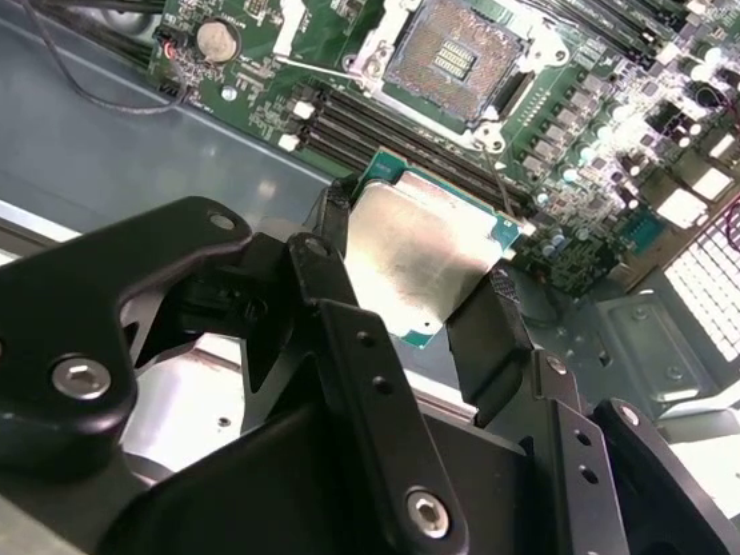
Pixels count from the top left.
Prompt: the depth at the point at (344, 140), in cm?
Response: 30.3

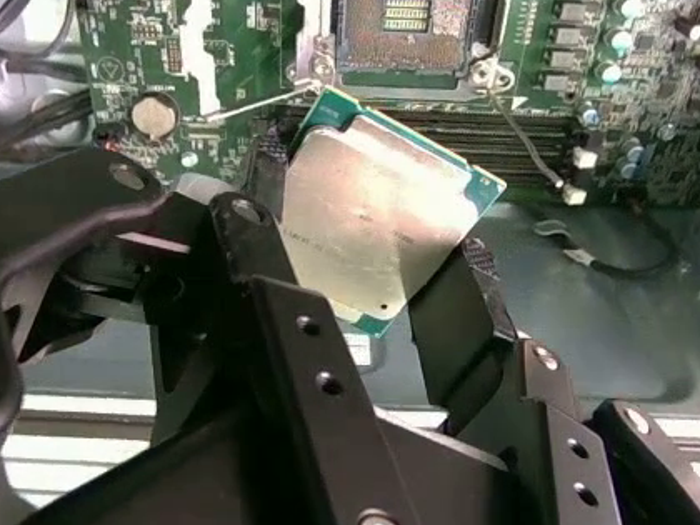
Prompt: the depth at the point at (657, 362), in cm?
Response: 25.7

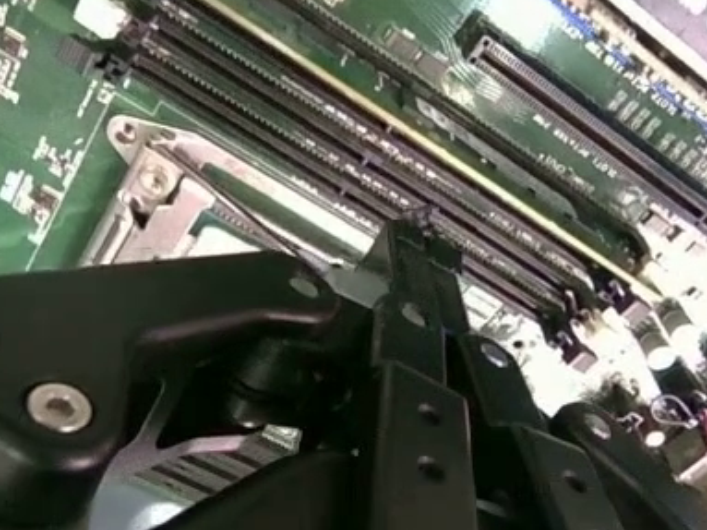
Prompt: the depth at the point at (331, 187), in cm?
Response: 18.9

